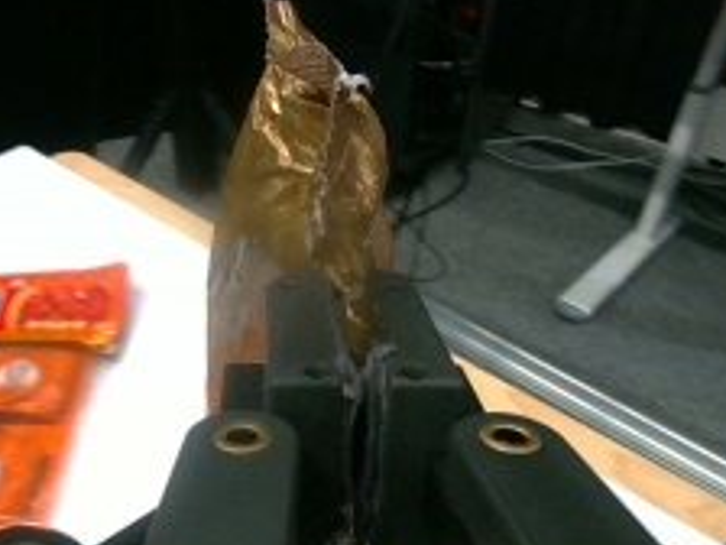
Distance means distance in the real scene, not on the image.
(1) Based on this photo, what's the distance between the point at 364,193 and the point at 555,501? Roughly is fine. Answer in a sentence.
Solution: Measured point to point, the point at 364,193 and the point at 555,501 are 0.06 meters apart.
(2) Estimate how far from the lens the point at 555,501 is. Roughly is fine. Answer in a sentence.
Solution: Along the camera's viewing axis, the point at 555,501 is 0.06 meters out.
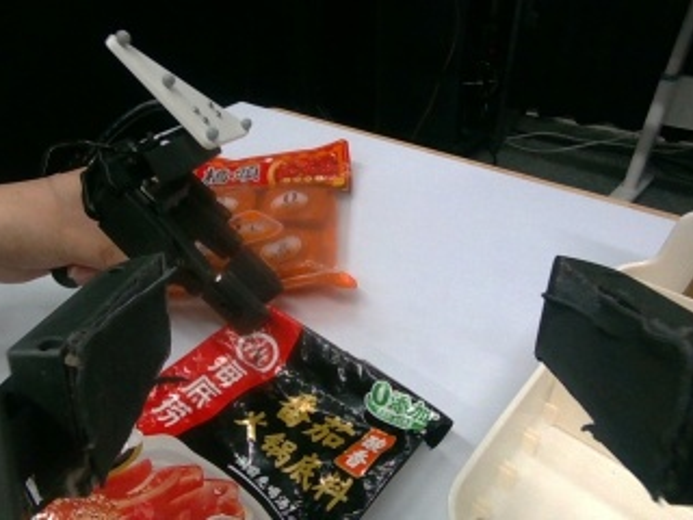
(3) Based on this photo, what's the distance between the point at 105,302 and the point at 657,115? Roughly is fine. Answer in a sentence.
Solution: Measured point to point, the point at 105,302 and the point at 657,115 are 1.79 meters apart.
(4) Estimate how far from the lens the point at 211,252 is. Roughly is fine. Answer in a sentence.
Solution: Along the camera's viewing axis, the point at 211,252 is 0.32 meters out.
